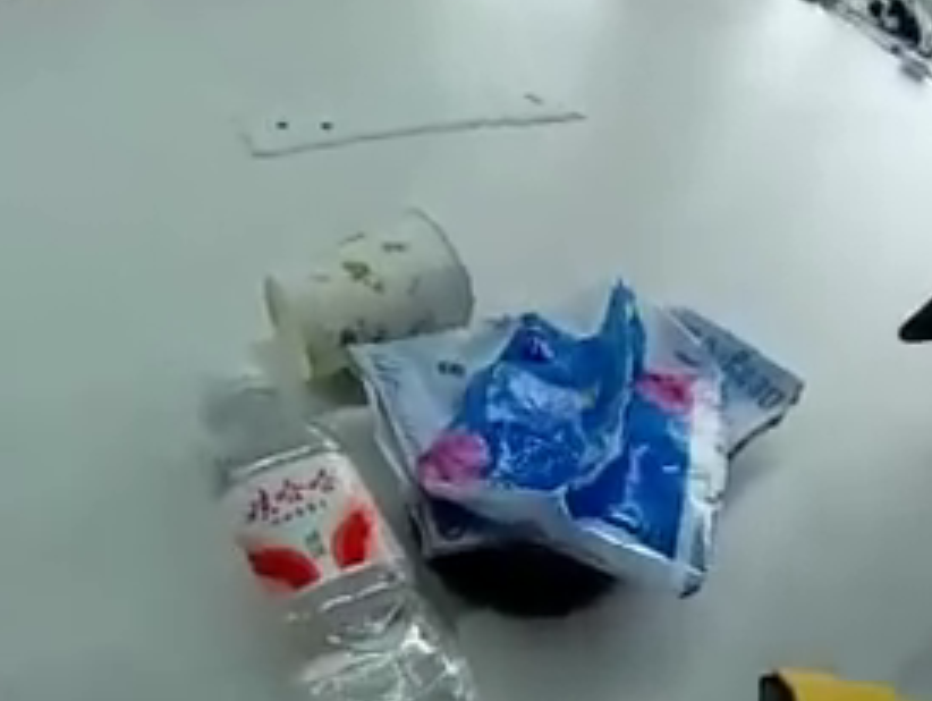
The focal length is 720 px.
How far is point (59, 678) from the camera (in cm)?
23.8
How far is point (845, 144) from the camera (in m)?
0.643
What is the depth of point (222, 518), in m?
0.294
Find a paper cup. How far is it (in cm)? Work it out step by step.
Pixel: (392, 280)
Edges: (345, 243), (387, 339)
Span in pixels = sqrt((387 - 345)**2 + (339 - 243)**2) = 105 px
Actual span ~ 4.9 cm
Depth = focal length * actual span / span in pixels = 720 * 4.9 / 105 = 33.6 cm
